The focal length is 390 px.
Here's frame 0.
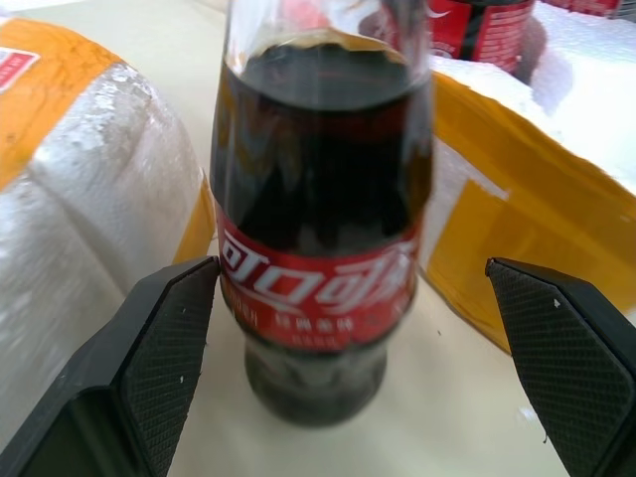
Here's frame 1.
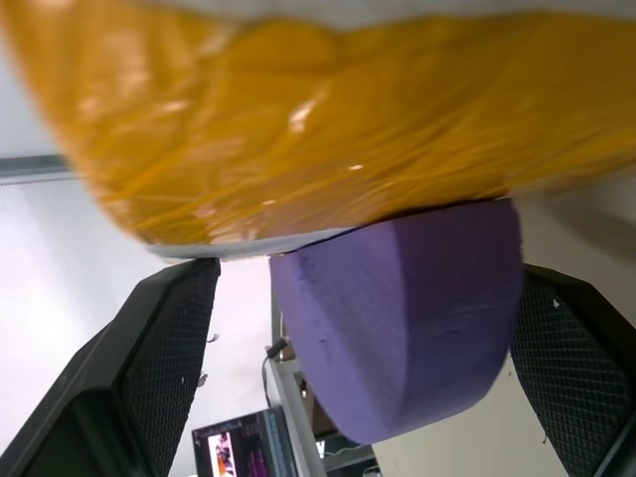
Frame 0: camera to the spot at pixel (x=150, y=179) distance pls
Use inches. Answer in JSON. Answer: {"estimate_in": 5.5}
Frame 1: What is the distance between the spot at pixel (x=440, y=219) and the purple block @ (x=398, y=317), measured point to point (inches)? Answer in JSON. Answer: {"estimate_in": 0.7}
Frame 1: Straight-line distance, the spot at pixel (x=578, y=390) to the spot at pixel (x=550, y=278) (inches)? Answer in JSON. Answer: {"estimate_in": 0.8}
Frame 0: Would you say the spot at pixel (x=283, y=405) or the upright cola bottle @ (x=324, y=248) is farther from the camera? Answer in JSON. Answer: {"estimate": "spot at pixel (x=283, y=405)"}
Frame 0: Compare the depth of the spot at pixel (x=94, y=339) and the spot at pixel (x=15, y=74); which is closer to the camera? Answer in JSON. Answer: {"estimate": "spot at pixel (x=94, y=339)"}
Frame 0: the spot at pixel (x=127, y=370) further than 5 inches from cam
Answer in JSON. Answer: {"estimate": false}
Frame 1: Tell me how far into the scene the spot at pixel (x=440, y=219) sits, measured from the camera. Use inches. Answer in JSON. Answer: {"estimate_in": 2.4}
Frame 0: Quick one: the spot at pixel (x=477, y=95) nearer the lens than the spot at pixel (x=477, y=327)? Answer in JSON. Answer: {"estimate": true}
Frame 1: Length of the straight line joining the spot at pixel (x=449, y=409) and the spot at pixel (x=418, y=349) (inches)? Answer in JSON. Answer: {"estimate_in": 0.8}
